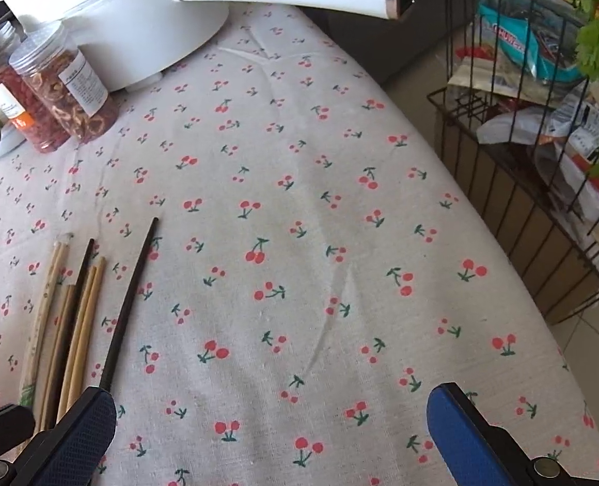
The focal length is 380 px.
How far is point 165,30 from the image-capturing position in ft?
1.06

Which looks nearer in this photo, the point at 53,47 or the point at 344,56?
the point at 53,47

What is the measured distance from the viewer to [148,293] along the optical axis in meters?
0.24

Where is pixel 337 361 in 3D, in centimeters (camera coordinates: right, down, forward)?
(2.0, 6.1, 19.3)

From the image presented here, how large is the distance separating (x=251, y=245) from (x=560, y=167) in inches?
11.48

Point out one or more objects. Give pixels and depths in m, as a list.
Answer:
- stray black chopstick (125, 310): 0.228 m

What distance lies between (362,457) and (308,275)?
4.16 inches

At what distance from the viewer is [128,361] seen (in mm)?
212

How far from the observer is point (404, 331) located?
0.629 feet

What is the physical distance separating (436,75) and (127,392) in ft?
2.70

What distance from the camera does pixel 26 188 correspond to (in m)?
0.32

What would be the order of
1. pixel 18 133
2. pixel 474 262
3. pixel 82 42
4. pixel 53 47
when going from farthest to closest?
pixel 18 133 > pixel 82 42 > pixel 53 47 > pixel 474 262

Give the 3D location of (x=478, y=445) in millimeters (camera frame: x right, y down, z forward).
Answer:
(37, 40, 64)

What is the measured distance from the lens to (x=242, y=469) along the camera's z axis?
0.553 ft

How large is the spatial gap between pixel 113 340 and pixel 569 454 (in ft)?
0.89

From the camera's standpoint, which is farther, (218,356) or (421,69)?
(421,69)

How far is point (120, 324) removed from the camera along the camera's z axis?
0.22m

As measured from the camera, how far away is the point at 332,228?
0.23 metres
